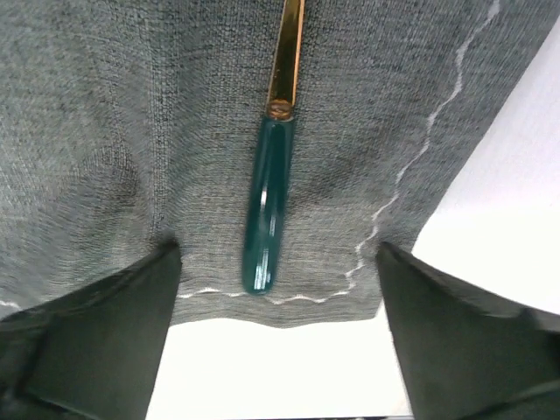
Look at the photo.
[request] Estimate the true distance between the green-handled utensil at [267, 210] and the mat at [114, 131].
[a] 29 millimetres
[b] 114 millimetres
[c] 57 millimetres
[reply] [c]
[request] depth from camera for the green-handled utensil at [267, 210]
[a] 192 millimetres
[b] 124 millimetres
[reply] [b]
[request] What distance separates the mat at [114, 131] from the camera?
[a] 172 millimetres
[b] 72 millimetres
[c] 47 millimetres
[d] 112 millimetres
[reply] [d]
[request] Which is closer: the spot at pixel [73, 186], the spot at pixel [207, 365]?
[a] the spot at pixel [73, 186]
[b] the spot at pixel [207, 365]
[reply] [a]
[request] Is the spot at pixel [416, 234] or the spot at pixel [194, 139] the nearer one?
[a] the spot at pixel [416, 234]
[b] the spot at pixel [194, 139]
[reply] [b]
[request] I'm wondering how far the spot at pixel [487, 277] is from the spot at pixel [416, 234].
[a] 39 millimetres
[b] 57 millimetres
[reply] [b]
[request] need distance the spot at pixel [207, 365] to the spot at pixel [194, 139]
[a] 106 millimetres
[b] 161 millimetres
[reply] [b]
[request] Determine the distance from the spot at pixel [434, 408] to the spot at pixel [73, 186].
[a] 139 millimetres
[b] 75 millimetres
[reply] [a]
